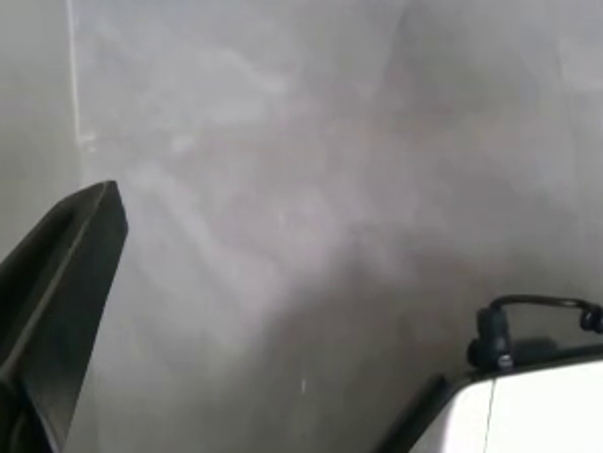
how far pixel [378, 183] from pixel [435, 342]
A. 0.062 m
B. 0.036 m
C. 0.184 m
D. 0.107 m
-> C
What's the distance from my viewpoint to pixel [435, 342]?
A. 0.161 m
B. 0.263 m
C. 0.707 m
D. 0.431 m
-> C
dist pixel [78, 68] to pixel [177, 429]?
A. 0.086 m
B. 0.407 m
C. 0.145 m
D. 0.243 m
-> B
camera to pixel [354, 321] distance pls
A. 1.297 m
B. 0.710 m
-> B
